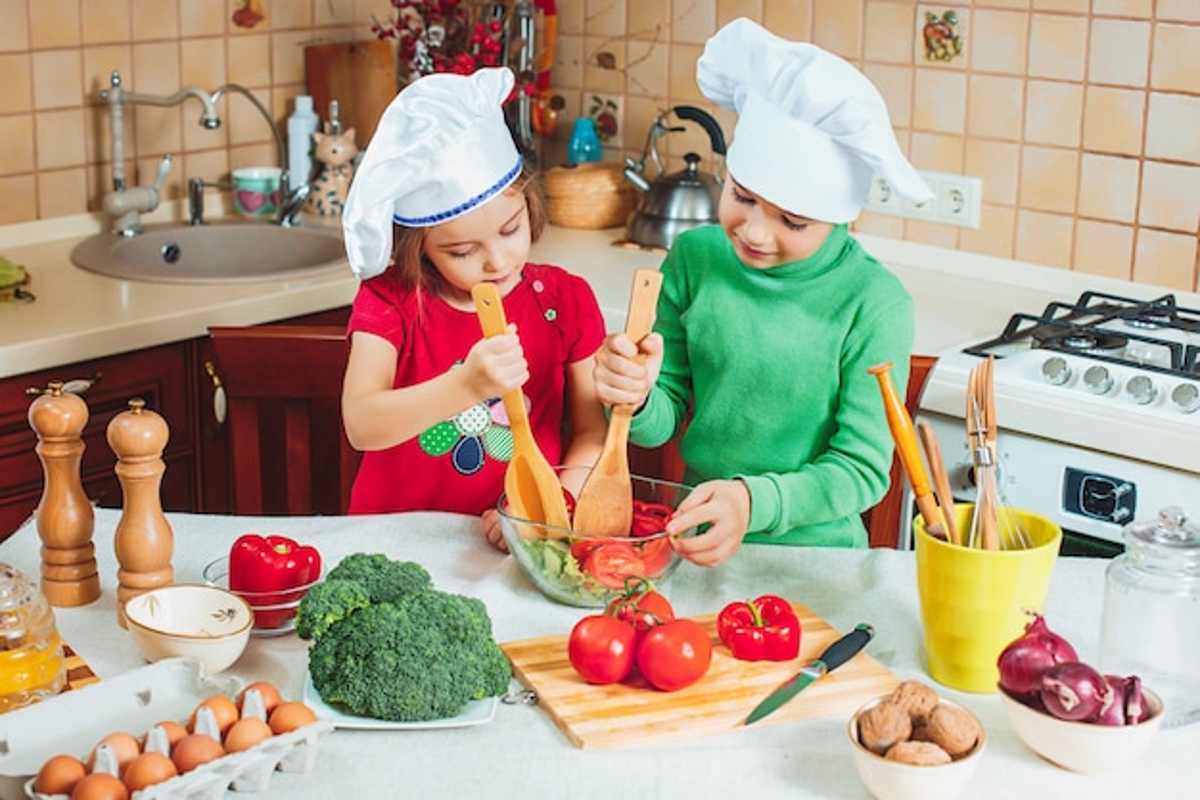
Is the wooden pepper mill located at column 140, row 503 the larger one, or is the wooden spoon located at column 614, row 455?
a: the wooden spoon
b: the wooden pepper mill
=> a: the wooden spoon
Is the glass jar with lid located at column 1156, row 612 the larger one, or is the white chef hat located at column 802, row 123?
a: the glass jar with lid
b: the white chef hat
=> b: the white chef hat
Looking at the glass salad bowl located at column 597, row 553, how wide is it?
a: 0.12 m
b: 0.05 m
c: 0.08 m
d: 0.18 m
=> d: 0.18 m
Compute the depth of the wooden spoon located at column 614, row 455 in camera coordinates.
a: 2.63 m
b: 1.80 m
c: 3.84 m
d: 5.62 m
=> a: 2.63 m
